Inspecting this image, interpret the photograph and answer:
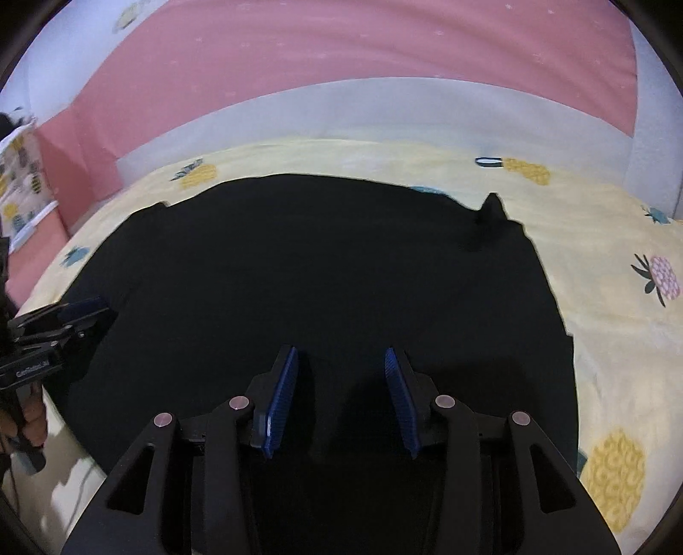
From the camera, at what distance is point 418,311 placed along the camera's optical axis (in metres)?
0.143

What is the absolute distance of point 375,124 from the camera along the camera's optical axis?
477 mm

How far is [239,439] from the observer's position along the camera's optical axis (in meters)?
0.062

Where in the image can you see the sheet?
[606,239]

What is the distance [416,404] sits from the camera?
76 millimetres

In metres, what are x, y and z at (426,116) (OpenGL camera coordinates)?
(0.176, 0.344, -0.434)

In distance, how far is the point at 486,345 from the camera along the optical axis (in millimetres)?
126

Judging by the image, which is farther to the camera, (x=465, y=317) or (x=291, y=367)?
(x=465, y=317)

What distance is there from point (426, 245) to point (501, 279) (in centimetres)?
5.8

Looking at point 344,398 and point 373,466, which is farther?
point 344,398

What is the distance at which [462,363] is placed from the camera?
0.401 feet

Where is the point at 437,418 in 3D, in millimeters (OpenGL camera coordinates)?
(30, -40, -70)

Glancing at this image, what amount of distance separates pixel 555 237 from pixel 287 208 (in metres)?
0.339

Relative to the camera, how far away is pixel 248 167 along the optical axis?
488 mm

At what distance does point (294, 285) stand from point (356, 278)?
3.7cm

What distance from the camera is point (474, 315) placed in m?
0.138

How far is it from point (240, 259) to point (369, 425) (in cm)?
13.7

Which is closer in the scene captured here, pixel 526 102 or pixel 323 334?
pixel 323 334
